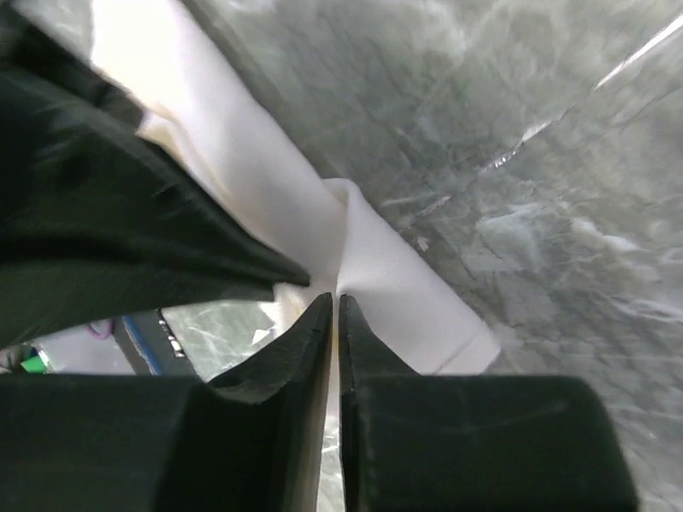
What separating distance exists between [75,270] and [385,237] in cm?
10.7

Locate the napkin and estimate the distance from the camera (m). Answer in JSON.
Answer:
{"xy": [400, 283], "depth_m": 0.159}

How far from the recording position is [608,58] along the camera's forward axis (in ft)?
0.356

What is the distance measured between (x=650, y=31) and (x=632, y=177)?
0.036 m

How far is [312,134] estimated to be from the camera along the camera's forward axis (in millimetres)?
181

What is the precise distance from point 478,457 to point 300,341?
73 millimetres

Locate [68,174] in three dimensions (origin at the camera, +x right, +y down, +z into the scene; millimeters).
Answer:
(-49, -14, 73)

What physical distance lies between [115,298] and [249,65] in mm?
132

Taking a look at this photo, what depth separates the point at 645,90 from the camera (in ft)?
0.348

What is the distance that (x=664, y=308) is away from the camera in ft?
0.393

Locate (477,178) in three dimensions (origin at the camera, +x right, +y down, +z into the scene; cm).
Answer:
(4.3, -2.5, 14.1)

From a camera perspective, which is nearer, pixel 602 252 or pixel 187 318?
pixel 602 252

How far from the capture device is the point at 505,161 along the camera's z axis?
134 millimetres

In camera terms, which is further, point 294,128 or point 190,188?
point 294,128

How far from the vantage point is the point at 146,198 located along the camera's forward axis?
95 mm

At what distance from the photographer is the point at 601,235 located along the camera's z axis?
0.124m

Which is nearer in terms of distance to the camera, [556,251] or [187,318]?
[556,251]

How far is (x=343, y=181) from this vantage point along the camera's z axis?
0.176 metres
